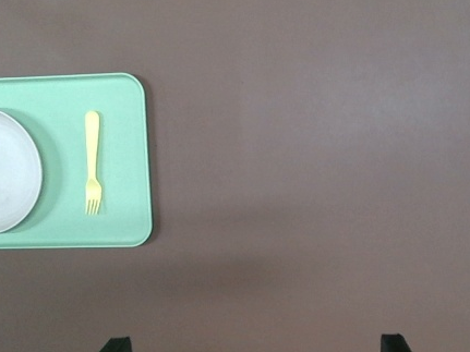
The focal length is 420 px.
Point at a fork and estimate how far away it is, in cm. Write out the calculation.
Location: (94, 192)
Edge pixels: (93, 111), (93, 214)
Apparent size = 214 - 111 = 103 px
Actual size ≈ 15.8 cm
Distance = focal length × actual size / apparent size = 420 × 15.8 / 103 = 64.4 cm
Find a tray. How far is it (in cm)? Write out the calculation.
Location: (50, 105)
Edge pixels: (39, 78), (42, 248)
Apparent size = √((42 - 39)² + (248 - 78)²) = 170 px
Actual size ≈ 26.6 cm
Distance = focal length × actual size / apparent size = 420 × 26.6 / 170 = 65.7 cm
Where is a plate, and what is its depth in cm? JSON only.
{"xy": [4, 169], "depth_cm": 65.6}
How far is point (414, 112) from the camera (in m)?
0.62
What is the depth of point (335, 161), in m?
0.63
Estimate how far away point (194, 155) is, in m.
0.64
